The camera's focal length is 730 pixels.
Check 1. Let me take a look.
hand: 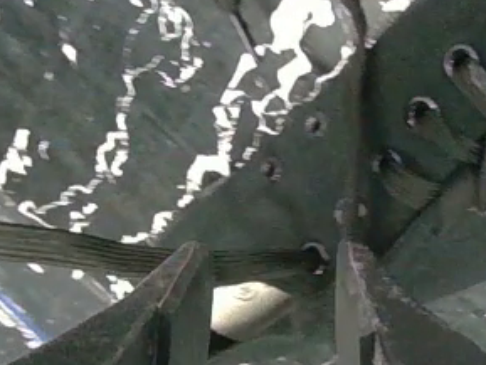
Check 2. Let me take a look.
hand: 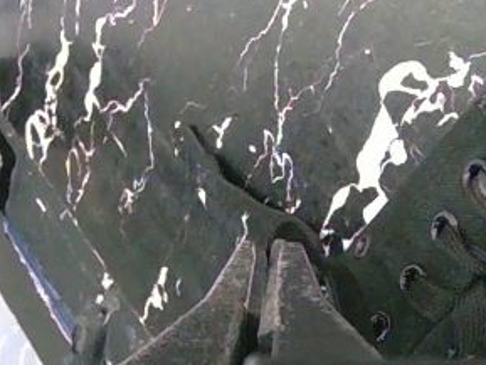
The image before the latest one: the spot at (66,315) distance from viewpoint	38.1 centimetres.
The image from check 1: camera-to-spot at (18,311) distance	40.1 centimetres.
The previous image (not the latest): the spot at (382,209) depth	18.6 centimetres.
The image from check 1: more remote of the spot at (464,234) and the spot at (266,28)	The spot at (266,28).
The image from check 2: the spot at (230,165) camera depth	31.3 centimetres.
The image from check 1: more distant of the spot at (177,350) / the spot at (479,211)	The spot at (479,211).
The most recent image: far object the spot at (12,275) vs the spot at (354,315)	The spot at (12,275).
